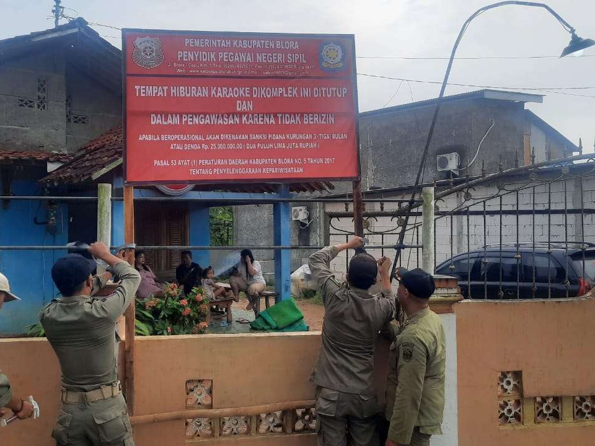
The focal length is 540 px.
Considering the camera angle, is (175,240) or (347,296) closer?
(347,296)

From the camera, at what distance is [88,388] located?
3045 millimetres

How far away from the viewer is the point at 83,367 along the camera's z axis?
3.03 m

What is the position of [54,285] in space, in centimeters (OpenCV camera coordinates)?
(-390, 101, 882)

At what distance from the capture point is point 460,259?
806 cm

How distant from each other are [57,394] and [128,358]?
528 mm

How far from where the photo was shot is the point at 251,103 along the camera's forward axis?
3921 mm

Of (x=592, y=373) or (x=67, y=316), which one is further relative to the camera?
(x=592, y=373)

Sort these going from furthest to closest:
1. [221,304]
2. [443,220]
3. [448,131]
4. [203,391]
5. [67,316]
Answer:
[448,131] → [443,220] → [221,304] → [203,391] → [67,316]

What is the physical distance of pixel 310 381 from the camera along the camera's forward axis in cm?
379

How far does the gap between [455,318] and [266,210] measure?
15.2 metres

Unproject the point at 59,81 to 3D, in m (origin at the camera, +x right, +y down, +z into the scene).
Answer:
(-4.23, -2.52, 9.78)

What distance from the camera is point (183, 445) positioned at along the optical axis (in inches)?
148

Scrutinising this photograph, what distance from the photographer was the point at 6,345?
3.66 meters

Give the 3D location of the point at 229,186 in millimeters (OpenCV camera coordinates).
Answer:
(-1251, -675, 9985)

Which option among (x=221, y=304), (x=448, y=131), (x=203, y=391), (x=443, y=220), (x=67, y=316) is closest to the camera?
(x=67, y=316)

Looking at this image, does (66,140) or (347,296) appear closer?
(347,296)

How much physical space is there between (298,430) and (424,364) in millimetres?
1235

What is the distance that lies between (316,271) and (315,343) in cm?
65

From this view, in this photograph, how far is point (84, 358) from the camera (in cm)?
303

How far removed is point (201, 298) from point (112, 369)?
225 centimetres

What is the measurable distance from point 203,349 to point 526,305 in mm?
2437

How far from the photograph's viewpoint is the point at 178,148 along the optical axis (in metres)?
3.84
